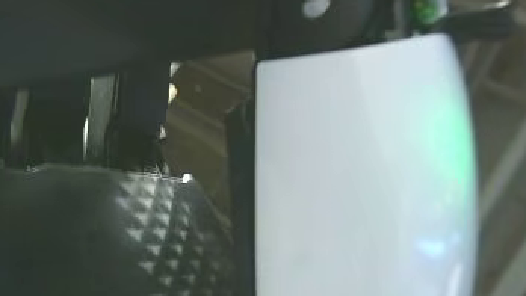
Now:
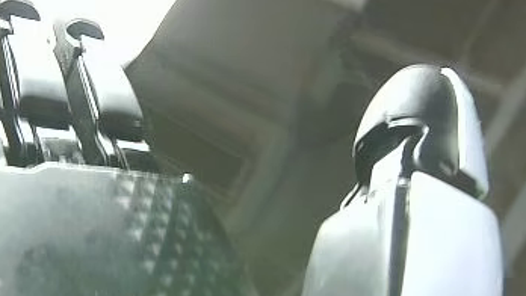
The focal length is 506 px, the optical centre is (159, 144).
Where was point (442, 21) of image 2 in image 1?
out of view
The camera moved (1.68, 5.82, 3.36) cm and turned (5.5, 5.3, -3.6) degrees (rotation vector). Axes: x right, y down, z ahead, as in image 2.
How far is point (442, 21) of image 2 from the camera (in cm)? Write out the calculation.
Same point in image 1: out of view, so can't triangulate
Estimated depth ≈ 199.4 cm
